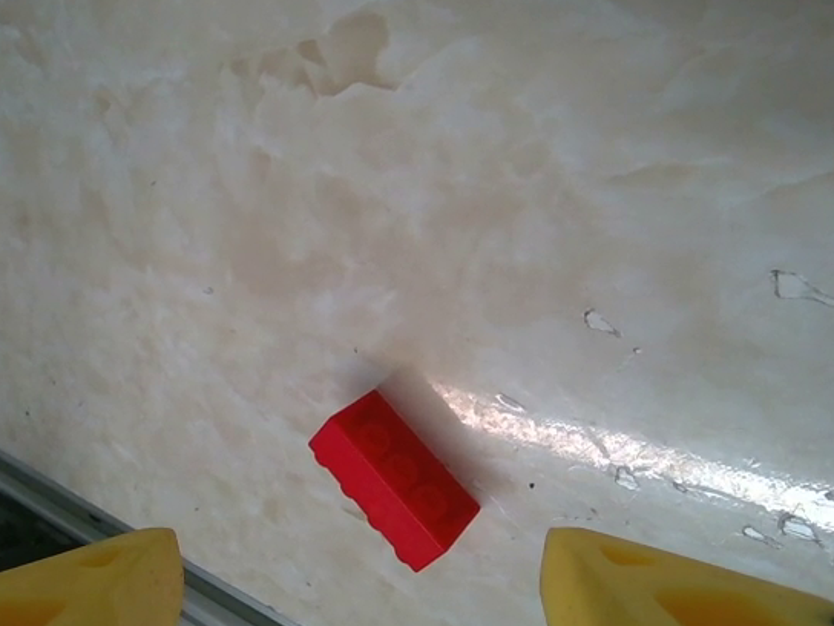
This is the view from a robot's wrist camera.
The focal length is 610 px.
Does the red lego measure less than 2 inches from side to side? yes
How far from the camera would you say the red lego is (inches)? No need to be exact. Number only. 9
